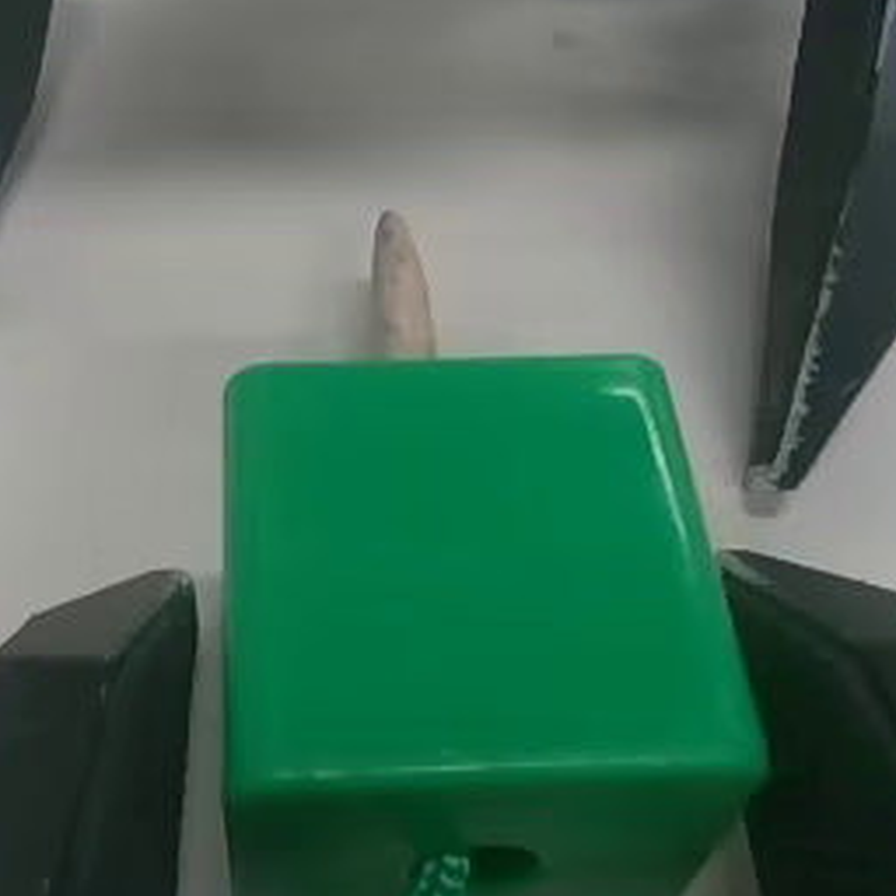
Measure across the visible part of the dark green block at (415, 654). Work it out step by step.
Real size ≈ 3.0 cm
Endpoints: (226, 661), (737, 643)
Apparent size = √((737 − 226)² + (661 − 643)²) = 511 px
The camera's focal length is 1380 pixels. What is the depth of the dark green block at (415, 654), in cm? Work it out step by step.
Distance = focal length × real size / apparent size = 1380 × 3.0 / 511 = 8.1 cm
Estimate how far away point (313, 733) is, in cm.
7.6
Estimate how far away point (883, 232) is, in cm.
10.4
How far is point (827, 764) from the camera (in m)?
0.076
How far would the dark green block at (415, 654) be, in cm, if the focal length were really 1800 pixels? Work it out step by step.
Distance = focal length × real size / apparent size = 1800 × 3.0 / 511 = 10.6 cm
